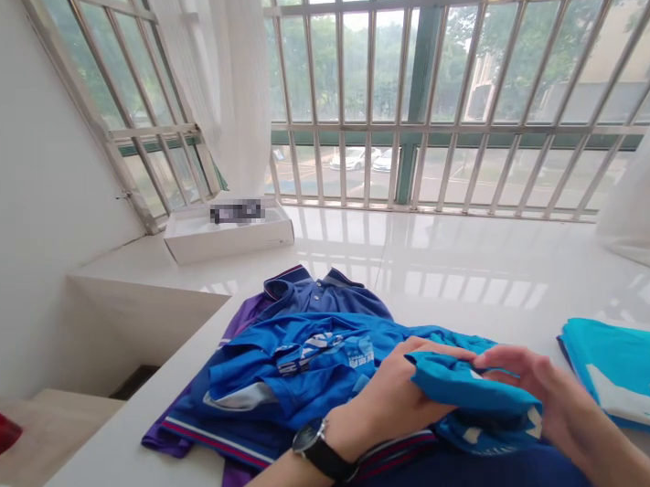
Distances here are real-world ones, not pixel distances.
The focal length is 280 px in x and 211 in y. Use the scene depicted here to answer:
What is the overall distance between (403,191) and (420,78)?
51.2 cm

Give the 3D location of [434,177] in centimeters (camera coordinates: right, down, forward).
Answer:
(42.5, -33.6, 104.1)

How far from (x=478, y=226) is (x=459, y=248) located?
16.8cm

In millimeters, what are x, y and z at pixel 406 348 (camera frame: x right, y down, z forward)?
(99, 165, 341)

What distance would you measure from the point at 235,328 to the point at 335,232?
0.899 m

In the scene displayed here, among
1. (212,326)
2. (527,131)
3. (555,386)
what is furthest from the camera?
(527,131)

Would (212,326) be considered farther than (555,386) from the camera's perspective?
Yes

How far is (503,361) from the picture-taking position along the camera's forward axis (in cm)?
29.8

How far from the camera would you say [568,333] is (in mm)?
417

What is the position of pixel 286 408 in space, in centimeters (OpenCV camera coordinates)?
(-4.3, 25.3, 35.2)

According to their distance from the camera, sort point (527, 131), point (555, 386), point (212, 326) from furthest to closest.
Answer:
point (527, 131), point (212, 326), point (555, 386)

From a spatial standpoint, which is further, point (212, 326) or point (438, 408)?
point (212, 326)

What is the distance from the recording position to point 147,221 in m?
1.099

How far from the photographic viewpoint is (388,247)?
4.452 feet

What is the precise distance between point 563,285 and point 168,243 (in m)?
1.516

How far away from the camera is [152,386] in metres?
0.454

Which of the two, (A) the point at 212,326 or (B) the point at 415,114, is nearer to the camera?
(A) the point at 212,326

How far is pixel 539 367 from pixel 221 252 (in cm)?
86.1

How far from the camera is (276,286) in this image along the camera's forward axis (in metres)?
0.568

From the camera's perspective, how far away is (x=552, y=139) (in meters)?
0.831

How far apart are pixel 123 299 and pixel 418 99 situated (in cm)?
143.6

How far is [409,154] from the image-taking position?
1034 millimetres

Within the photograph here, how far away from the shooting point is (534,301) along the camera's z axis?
124.6cm
